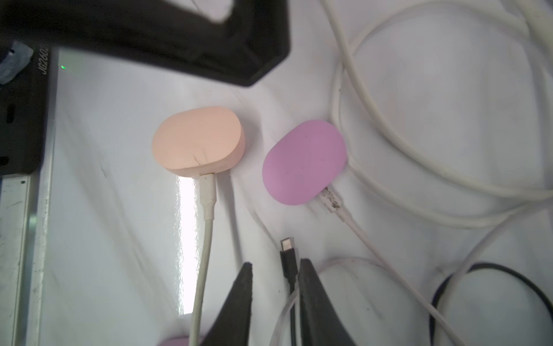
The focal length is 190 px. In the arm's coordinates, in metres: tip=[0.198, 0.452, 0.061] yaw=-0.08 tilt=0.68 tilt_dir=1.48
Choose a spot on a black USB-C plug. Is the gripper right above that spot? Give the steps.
Black USB-C plug: pixel (288, 246)
Spot straight below the gripper: (271, 257)
Gap right in the image ≈ 0.012 m
Gap up in the image ≈ 0.007 m
Image right, in the arm's axes = (cos(yaw), sin(yaw)) = (cos(-0.08), sin(-0.08)) = (0.997, -0.080)
Image up, in the arm's axes = (-sin(yaw), cos(yaw)) = (0.080, 0.997)
Move = gap right * image right + gap up * image up = 0.012 * (0.997, -0.080) + 0.007 * (0.080, 0.997) = (0.013, 0.006) m
Goal = tip + move = (0.198, 0.452) + (0.013, 0.006) = (0.211, 0.458) m
Distance to move = sqrt(0.013^2 + 0.006^2) = 0.014 m
Lined up (within 0.02 m)? 0.014 < 0.02, so yes
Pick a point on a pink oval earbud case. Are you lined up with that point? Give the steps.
Pink oval earbud case: pixel (304, 161)
Spot straight below the gripper: (271, 257)
Gap right in the image ≈ 0.020 m
Gap up in the image ≈ 0.058 m
Image right, in the arm's axes = (cos(yaw), sin(yaw)) = (cos(-0.08), sin(-0.08)) = (0.997, -0.080)
Image up, in the arm's axes = (-sin(yaw), cos(yaw)) = (0.080, 0.997)
Move = gap right * image right + gap up * image up = 0.020 * (0.997, -0.080) + 0.058 * (0.080, 0.997) = (0.025, 0.056) m
Goal = tip + move = (0.198, 0.452) + (0.025, 0.056) = (0.223, 0.508) m
Distance to move = sqrt(0.025^2 + 0.056^2) = 0.061 m
Lined up (within 0.02 m)? 0.061 >= 0.02, so no
